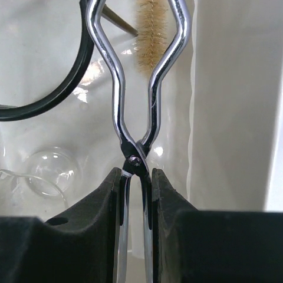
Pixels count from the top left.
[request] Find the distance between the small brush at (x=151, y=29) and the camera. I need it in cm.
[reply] The small brush at (x=151, y=29) lies at roughly 21.5 centimetres from the camera.
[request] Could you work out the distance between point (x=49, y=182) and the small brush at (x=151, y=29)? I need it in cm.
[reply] The real-world distance between point (x=49, y=182) and the small brush at (x=151, y=29) is approximately 17.1 centimetres.
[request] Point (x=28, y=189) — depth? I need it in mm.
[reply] Seen from the camera, point (x=28, y=189) lies at a depth of 255 millimetres.
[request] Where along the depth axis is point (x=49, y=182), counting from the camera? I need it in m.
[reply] Measured from the camera, point (x=49, y=182) is 0.254 metres away.
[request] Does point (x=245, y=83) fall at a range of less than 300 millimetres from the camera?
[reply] yes
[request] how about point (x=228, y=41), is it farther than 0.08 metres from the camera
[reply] yes
